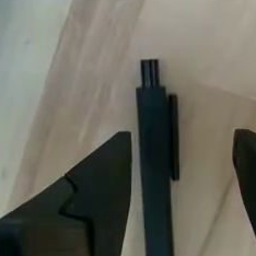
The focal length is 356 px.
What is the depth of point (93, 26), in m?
0.119
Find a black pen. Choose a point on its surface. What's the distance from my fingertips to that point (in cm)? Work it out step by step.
Where the fingertips would meet: at (180, 141), depth ≈ 11.0 cm
Black pen: at (153, 151), depth ≈ 11.7 cm
Forward = object depth - fingertip depth = 11.7 - 11.0 = 0.7 cm
Right of the fingertips ≈ -0.8 cm
Down from the fingertips ≈ 0.5 cm
Distance = sqrt(forward^2 + right^2 + down^2) = sqrt(0.7^2 + (-0.8)^2 + 0.5^2) = 1.2 cm
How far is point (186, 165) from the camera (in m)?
0.120
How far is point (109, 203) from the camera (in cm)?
7.3
